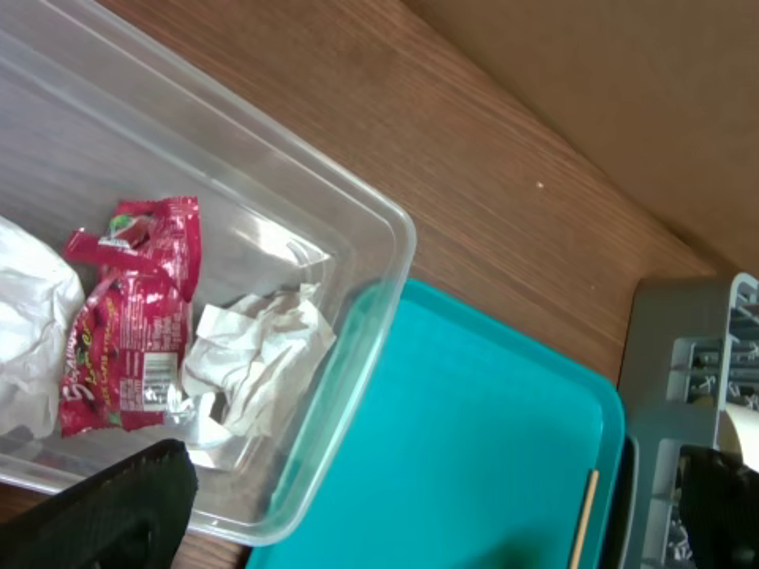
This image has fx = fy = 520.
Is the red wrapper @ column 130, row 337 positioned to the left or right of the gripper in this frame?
left
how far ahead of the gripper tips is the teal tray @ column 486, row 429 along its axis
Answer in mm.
261 mm
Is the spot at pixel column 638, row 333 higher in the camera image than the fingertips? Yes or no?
yes
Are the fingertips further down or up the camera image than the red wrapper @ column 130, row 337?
down
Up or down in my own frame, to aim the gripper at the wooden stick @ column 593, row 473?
down
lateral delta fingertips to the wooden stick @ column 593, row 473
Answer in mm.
right: 144 mm
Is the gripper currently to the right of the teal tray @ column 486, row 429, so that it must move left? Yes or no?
no
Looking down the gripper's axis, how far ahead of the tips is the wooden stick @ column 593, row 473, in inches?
11.2 in
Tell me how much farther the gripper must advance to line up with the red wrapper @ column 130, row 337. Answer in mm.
173 mm
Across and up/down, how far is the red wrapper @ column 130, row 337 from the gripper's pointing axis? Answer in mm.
left: 173 mm and down: 79 mm
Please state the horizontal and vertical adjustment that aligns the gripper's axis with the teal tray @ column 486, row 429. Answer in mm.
right: 39 mm and down: 222 mm
